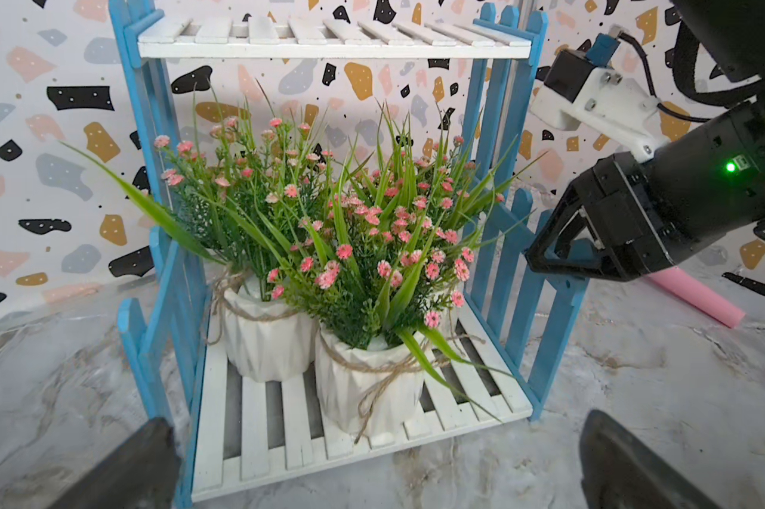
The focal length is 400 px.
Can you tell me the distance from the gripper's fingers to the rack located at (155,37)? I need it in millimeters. 245 millimeters
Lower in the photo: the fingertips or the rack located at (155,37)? the fingertips
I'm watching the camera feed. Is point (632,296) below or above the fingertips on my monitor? above
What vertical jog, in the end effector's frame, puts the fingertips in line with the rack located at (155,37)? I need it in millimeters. 64 millimeters up
